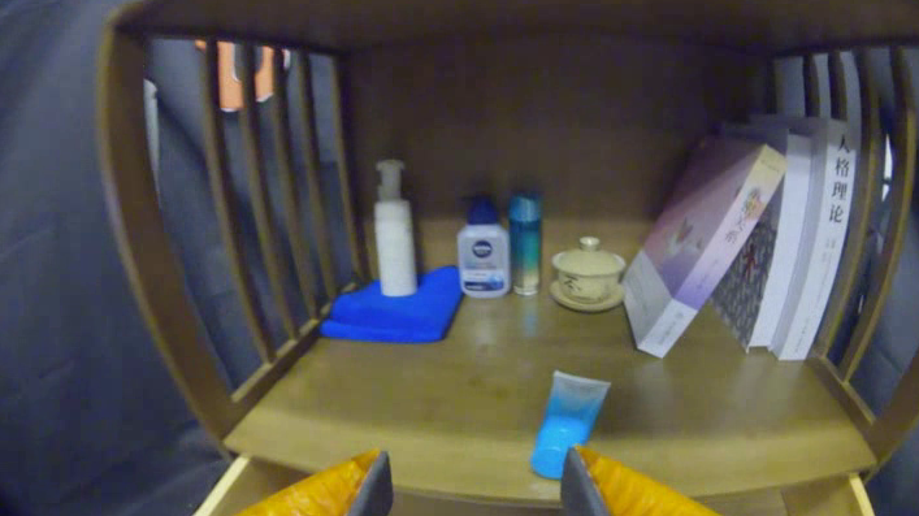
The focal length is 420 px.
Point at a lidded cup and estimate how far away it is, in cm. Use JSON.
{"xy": [589, 273], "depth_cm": 43.5}
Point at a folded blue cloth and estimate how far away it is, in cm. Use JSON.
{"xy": [399, 313], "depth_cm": 43.2}
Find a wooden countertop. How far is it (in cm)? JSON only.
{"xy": [424, 402], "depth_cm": 33.3}
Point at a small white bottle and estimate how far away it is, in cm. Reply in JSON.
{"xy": [484, 258], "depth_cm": 48.7}
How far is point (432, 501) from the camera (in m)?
0.350
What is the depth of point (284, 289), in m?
0.378
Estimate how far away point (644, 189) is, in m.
0.462
